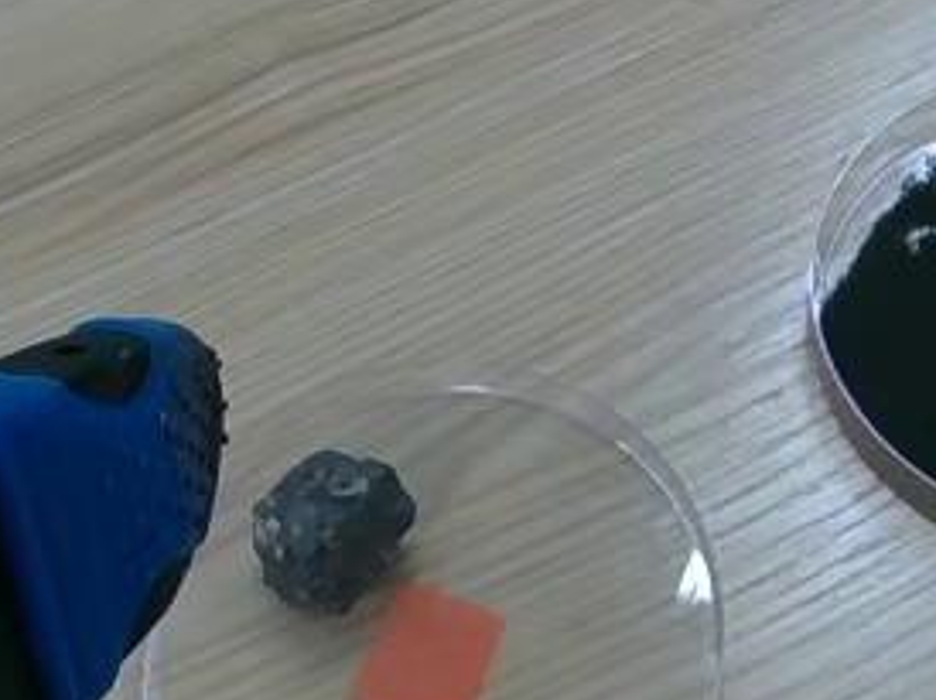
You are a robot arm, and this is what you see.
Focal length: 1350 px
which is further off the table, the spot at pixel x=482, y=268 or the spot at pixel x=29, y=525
The spot at pixel x=29, y=525.
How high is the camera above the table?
7.8 inches.
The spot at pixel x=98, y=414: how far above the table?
4.6 inches.
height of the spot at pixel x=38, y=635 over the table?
4.4 inches.
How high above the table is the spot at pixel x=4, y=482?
4.8 inches.
